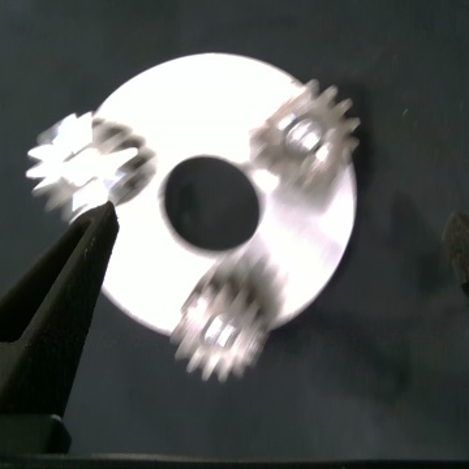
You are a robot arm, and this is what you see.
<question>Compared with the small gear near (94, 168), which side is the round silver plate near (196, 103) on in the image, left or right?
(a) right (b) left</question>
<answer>a</answer>
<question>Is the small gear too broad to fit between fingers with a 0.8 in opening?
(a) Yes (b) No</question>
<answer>a</answer>
